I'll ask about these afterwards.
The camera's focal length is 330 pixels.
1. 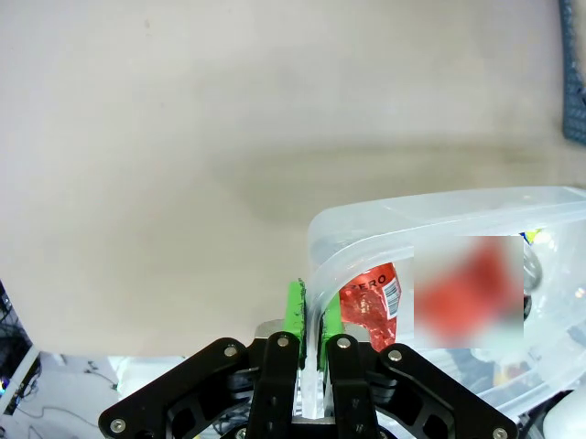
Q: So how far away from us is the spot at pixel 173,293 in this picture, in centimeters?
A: around 39.7 cm
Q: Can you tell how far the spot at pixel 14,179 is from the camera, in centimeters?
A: around 31.5 cm
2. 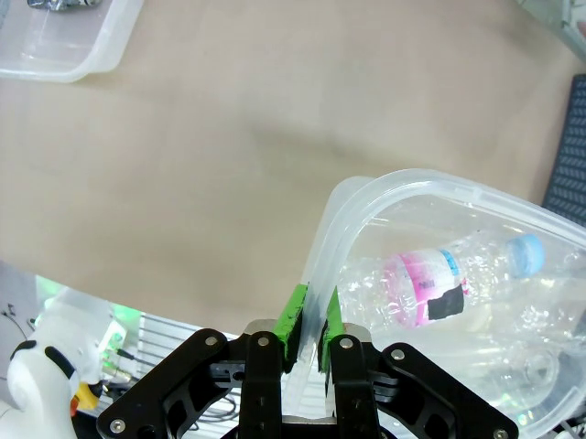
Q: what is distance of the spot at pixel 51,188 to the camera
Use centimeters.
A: around 35.0 cm
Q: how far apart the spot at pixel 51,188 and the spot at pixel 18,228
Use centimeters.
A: around 9.4 cm
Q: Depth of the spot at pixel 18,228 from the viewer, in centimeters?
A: around 35.8 cm
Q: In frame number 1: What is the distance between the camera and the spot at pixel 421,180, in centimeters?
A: around 37.1 cm
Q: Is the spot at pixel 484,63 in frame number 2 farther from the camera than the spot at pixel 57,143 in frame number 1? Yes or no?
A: yes
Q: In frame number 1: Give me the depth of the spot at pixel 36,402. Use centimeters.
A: around 169.0 cm
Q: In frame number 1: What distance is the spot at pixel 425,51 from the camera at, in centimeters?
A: around 31.2 cm
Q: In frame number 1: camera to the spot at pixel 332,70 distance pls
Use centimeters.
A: around 31.4 cm
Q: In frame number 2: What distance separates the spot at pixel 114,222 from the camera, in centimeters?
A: around 37.3 cm
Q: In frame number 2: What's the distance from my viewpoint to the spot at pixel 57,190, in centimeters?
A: around 35.2 cm
